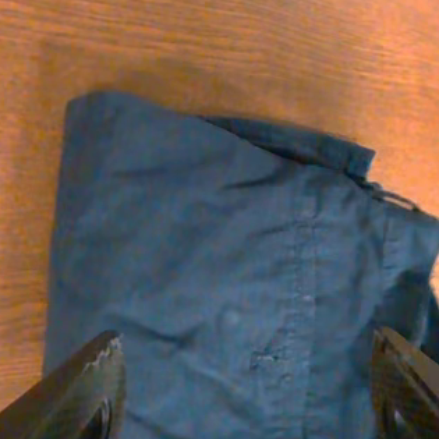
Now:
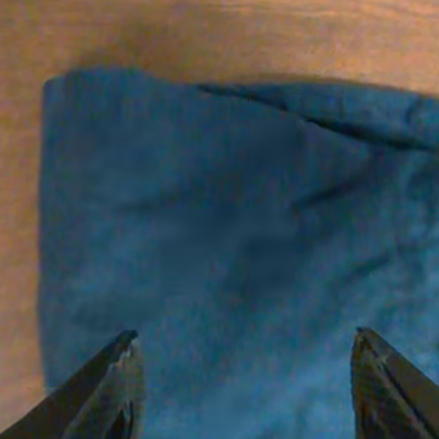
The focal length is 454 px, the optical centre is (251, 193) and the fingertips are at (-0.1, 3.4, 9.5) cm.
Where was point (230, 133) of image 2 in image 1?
[189, 139]
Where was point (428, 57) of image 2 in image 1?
[337, 111]
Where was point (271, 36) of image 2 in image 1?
[224, 86]
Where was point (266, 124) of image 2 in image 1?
[216, 141]
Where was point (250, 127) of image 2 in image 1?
[204, 138]
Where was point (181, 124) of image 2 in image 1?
[158, 132]
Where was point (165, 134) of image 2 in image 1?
[147, 137]
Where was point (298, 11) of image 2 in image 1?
[245, 71]
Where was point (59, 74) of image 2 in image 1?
[78, 96]
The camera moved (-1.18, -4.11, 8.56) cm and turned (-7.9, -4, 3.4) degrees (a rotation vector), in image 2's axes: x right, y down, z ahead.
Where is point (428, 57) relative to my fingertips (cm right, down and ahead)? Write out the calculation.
Same point in image 1: (337, 111)
Lens distortion: small
With the camera's turn undone = (337, 111) rotated by (7.9, 4, -3.4) degrees = (367, 36)
Disparity in x = 367 − 428 = -61 px
Pixels from centre = 367 − 251 = 116 px
Depth = (focal length × move right − pixels from centre × move ahead) / disparity = (454 × (-1.18) − 116 × 8.56) / (-61) = (-535.72 − 992.96) / (-61) = -1528.68 / (-61) = 25.1 cm
Right of the camera = (x − centre x) × depth / focal length = (428 − 251) × 25.1 / 454 = 9.8 cm
Down from the camera = (y − centre y) × depth / focal length = (57 − 193) × 25.1 / 454 = -7.5 cm
Offset = (right, down, depth) − fingertips = (9.8, -7.5, 25.1) − (-0.1, 3.4, 9.5) = (9.9, -10.9, 15.6) cm
Is that point where the fingertips would close? no
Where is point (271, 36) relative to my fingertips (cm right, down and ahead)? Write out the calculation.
Same point in image 1: (224, 86)
Lens distortion: small
With the camera's turn undone = (224, 86) rotated by (7.9, 4, -3.4) degrees = (247, 19)
Disparity in x = 247 − 271 = -24 px
Pixels from centre = 247 − 251 = -4 px
Depth = (focal length × move right − pixels from centre × move ahead) / disparity = (454 × (-1.18) − (-4) × 8.56) / (-24) = (-535.72 − (-34.24)) / (-24) = -501.48 / (-24) = 20.9 cm
Right of the camera = (x − centre x) × depth / focal length = (271 − 251) × 20.9 / 454 = 0.9 cm
Down from the camera = (y − centre y) × depth / focal length = (36 − 193) × 20.9 / 454 = -7.2 cm
Offset = (right, down, depth) − fingertips = (0.9, -7.2, 20.9) − (-0.1, 3.4, 9.5) = (1.0, -10.6, 11.4) cm
Is that point where the fingertips would close? no
